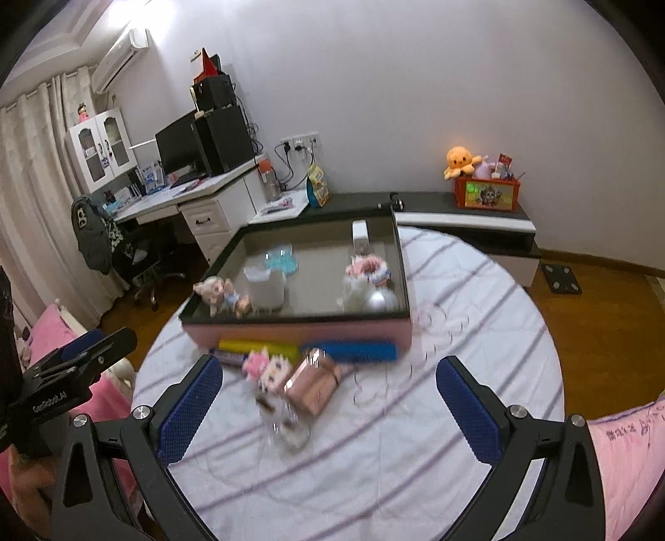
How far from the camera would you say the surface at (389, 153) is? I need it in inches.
Looks like 48.9 in.

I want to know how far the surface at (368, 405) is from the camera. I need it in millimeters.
About 225 mm from the camera.

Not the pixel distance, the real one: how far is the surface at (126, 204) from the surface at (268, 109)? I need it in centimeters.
Straight line: 151.1 cm.

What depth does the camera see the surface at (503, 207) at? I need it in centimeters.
Roughly 100.4 cm from the viewpoint.

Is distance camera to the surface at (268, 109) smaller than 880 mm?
no

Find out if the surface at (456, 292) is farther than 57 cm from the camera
no

